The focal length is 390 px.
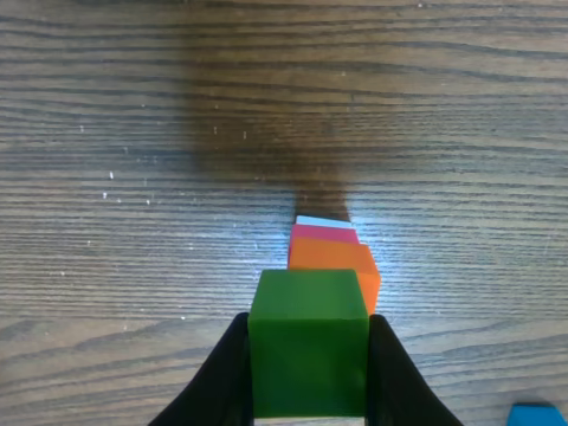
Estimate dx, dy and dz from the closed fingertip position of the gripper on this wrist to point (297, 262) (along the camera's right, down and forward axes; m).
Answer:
(-0.002, -0.016, 0.027)

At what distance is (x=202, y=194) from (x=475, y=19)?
0.138 m

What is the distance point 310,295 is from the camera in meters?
0.095

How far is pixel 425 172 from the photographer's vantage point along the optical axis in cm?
17.2

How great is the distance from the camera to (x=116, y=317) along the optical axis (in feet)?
0.691

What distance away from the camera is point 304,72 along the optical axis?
16.3 centimetres

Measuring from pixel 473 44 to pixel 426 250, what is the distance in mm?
92

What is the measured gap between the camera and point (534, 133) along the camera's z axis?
0.532 ft

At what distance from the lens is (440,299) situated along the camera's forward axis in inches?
7.56

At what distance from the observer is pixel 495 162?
16.8cm

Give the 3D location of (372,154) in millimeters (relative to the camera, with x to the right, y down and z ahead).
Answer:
(40, -26, 171)

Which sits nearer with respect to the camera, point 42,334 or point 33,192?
point 33,192

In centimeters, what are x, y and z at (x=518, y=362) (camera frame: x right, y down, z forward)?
(12.8, 8.1, 20.1)

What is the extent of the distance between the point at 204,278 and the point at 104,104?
0.304 ft

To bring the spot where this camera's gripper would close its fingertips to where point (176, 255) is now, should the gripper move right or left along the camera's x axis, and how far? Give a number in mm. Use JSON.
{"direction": "left", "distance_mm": 59}

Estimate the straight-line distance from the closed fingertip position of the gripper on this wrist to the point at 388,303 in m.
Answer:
0.108

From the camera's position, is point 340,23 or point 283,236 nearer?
point 340,23

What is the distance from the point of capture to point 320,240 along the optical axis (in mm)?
143

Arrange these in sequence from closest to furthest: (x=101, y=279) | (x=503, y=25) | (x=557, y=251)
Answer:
1. (x=503, y=25)
2. (x=557, y=251)
3. (x=101, y=279)

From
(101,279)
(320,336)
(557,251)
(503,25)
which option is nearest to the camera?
(320,336)

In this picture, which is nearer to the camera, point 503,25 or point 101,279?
point 503,25

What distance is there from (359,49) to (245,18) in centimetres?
4.8

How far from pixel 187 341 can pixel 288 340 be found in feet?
0.474

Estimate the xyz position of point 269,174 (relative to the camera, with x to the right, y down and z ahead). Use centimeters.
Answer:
(-0.6, -1.8, 17.8)

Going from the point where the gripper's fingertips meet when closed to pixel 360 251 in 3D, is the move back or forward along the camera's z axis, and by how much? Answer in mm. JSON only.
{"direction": "forward", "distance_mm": 36}

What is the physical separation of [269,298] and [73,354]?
180 mm

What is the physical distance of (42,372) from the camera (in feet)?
0.746
